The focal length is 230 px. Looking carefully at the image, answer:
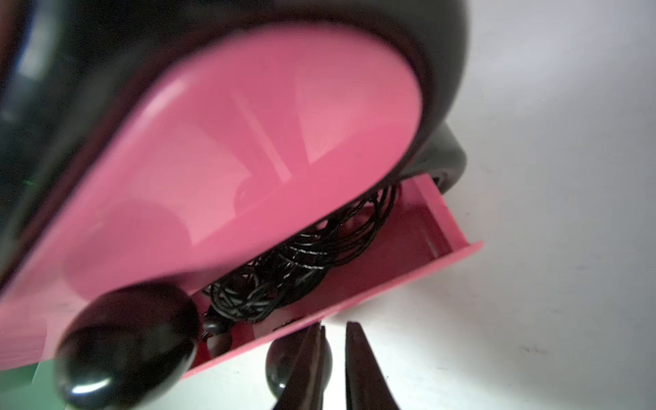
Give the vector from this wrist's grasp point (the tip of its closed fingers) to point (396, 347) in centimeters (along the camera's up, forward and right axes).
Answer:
(-1.8, 2.2, 3.3)

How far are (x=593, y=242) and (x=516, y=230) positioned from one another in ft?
0.077

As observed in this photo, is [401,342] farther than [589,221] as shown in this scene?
Yes

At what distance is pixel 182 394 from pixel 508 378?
0.780 feet

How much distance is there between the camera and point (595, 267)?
0.284 feet

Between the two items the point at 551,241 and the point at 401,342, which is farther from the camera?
the point at 401,342

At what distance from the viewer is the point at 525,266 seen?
9.6 cm

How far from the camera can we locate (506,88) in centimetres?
10.8

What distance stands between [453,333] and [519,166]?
7.6 cm

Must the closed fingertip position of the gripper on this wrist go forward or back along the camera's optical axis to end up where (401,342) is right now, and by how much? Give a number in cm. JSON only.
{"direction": "forward", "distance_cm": 2.1}

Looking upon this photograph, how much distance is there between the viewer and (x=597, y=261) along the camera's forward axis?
0.283 feet

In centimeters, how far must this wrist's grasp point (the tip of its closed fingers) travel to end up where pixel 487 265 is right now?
7.5

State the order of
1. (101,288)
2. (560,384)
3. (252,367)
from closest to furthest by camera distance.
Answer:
(101,288) → (560,384) → (252,367)

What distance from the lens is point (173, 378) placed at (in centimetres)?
6.3

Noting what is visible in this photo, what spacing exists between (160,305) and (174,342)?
0.010 meters

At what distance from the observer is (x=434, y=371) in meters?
0.107

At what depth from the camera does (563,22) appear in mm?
101

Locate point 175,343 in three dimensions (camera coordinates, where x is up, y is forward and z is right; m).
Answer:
(-0.035, 0.062, -0.042)

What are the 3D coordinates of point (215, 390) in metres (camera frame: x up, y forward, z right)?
(-0.134, 0.176, -0.088)

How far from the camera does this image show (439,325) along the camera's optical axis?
109 mm

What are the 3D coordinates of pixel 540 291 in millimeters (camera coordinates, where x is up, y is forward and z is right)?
(-33, 93, 86)

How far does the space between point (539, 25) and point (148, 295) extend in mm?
180

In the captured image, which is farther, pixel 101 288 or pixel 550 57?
pixel 550 57

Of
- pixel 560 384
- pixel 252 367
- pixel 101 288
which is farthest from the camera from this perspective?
pixel 252 367

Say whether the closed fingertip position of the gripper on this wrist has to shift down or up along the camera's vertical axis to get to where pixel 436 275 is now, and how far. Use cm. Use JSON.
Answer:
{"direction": "up", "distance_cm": 1.8}

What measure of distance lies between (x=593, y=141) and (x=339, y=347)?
5.75 inches

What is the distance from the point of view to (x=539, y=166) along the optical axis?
9.8 cm
